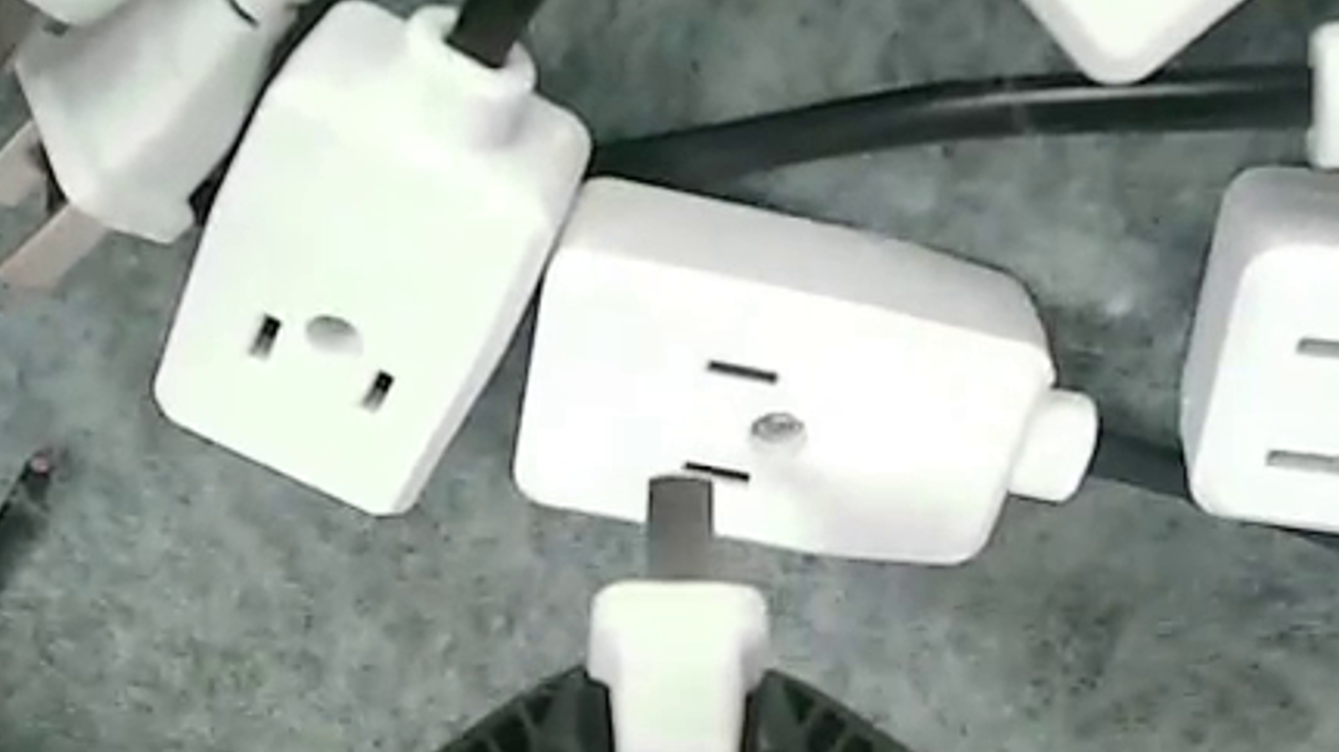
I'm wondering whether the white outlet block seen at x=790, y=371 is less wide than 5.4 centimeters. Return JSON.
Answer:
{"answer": true}
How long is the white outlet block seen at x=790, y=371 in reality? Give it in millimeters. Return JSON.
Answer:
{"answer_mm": 59}
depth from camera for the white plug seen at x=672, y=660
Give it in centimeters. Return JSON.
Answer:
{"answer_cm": 12.2}
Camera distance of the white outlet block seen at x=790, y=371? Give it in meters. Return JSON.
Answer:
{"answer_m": 0.140}
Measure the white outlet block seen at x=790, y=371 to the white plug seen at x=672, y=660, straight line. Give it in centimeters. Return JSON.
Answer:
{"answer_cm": 3.4}
